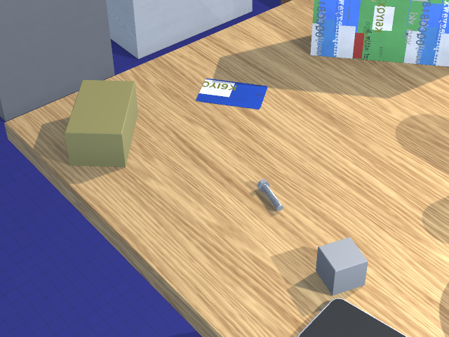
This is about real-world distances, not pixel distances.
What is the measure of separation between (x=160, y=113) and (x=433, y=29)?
382mm

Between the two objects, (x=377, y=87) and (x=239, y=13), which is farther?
(x=239, y=13)

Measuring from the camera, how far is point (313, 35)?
3.697ft

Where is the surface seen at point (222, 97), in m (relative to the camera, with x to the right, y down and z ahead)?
(-0.002, -0.093, 1.071)

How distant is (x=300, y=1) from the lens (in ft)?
4.164

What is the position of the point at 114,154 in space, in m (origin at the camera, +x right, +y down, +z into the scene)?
(-0.129, -0.017, 0.953)

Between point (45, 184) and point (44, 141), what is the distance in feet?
4.595

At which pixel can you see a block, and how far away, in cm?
(341,266), 79.1 cm

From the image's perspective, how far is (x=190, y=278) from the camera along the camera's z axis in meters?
0.830

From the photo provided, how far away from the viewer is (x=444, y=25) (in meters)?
1.083

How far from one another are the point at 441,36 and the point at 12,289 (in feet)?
4.483

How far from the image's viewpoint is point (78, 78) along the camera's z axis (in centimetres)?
270.8

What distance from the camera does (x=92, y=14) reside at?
2.609 m

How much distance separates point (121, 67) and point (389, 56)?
182.7 centimetres

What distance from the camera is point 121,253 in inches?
35.17

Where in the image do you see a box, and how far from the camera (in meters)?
(102, 123), 0.948 meters

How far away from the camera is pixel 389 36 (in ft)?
3.636

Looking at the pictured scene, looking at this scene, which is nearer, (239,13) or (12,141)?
(12,141)
